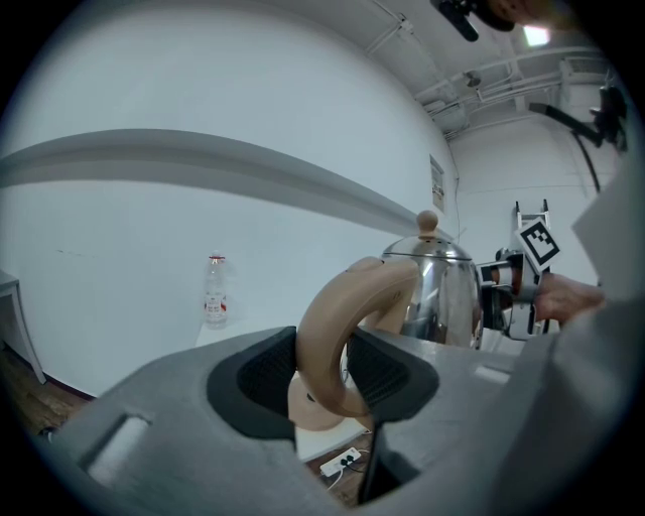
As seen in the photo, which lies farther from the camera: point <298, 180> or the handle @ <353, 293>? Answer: I'd go with point <298, 180>.
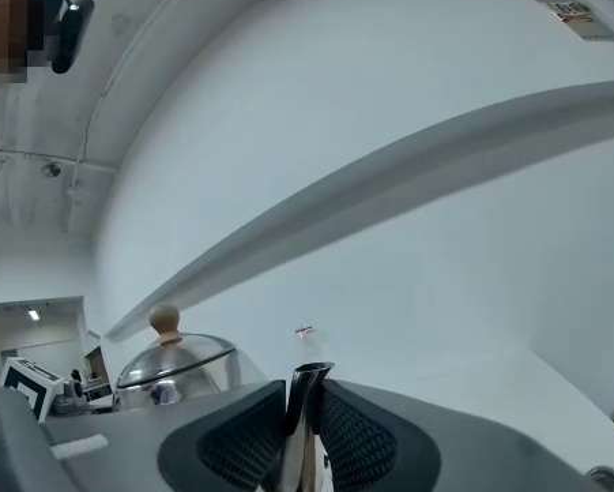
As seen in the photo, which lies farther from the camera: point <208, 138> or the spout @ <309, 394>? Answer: I'd go with point <208, 138>.
